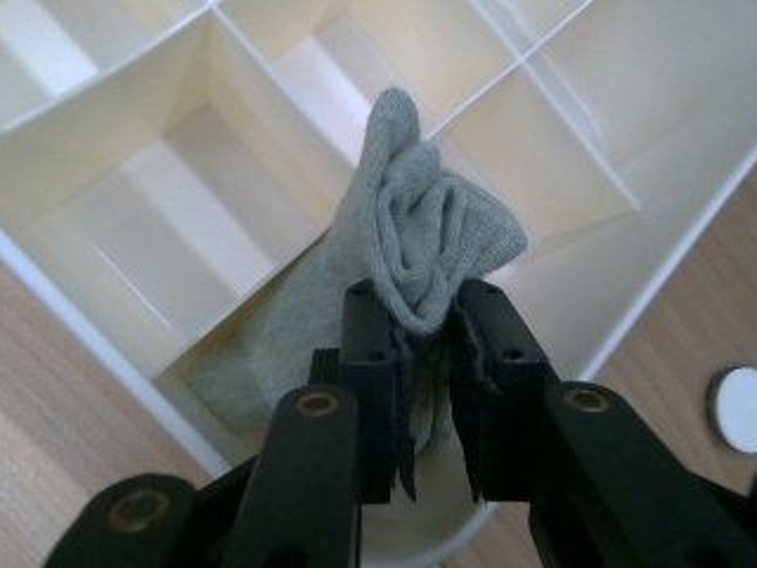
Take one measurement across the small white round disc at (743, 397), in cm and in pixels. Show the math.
Actual span ≈ 3.6 cm
Edge pixels: (743, 365), (743, 453)
Apparent span = 453 − 365 = 88 px
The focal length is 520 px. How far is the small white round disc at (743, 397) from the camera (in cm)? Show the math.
Depth = focal length × actual span / apparent span = 520 × 3.6 / 88 = 21.3 cm
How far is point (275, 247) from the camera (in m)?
0.164
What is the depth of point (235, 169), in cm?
16.4
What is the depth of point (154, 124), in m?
0.148
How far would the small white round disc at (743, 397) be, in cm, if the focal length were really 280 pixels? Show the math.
Depth = focal length × actual span / apparent span = 280 × 3.6 / 88 = 11.5 cm
